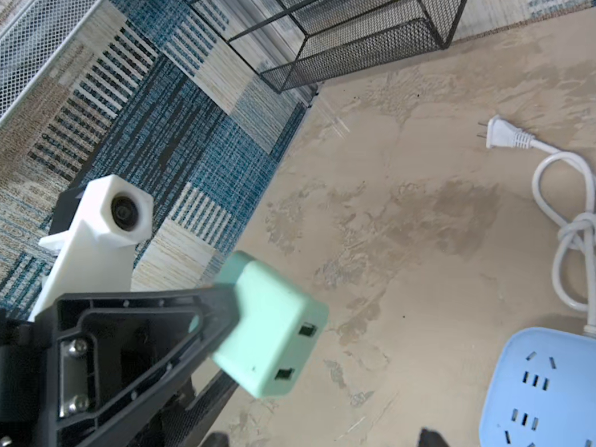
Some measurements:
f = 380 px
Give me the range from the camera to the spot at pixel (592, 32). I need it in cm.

39.0 centimetres

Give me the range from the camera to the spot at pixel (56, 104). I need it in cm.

57.8 centimetres

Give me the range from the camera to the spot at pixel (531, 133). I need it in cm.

37.9 centimetres

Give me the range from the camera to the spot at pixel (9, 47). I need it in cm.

50.7 centimetres

